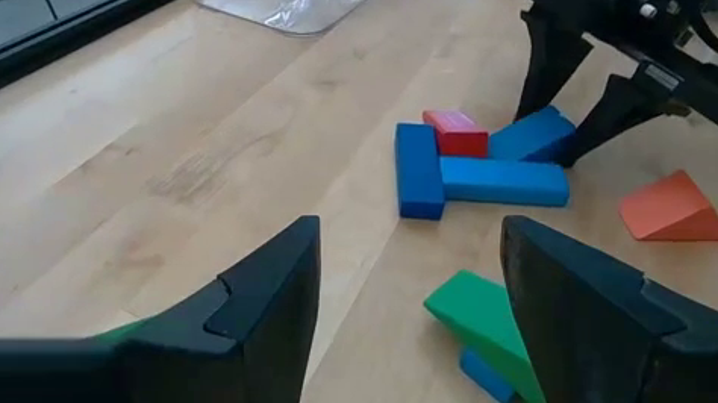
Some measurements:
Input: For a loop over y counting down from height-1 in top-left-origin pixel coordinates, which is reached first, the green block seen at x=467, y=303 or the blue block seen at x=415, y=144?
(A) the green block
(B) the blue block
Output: A
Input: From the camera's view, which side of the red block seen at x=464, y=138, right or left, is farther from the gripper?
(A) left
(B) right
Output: B
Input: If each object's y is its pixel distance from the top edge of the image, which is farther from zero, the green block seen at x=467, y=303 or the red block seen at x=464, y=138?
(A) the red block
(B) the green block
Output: B
